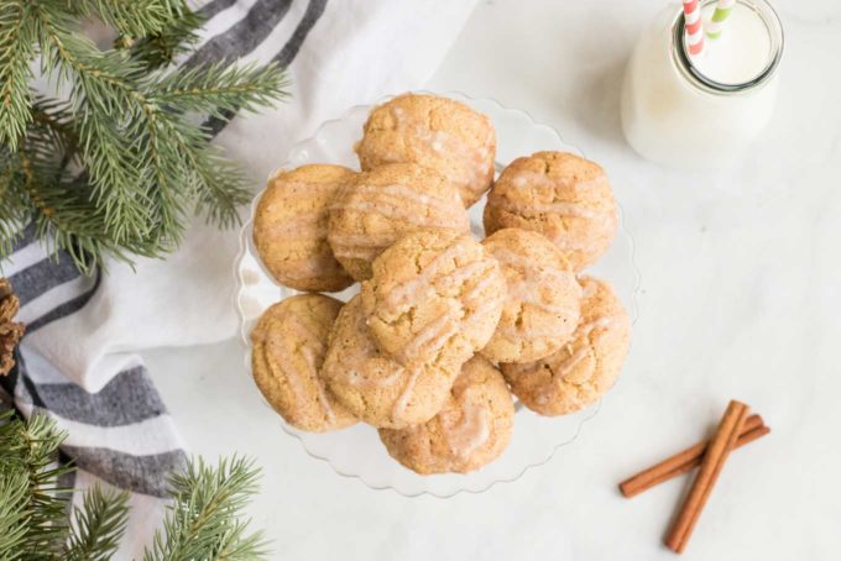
* **estimated depth of the cinnamon stick near (708, 475):** 841 mm.
* **estimated depth of the white scalloped cake stand near (361, 438):** 804 mm.
* **estimated depth of the stack of cookies near (437, 287):** 676 mm.
* **estimated depth of the cookie near (434, 298):** 675 mm.
* **estimated depth of point (315, 388):** 732 mm.
* **estimated depth of point (32, 194):** 764 mm.
* **range to point (552, 472):** 853 mm.
* **range the cinnamon stick near (708, 475) to the cookie near (434, 298):** 254 mm.
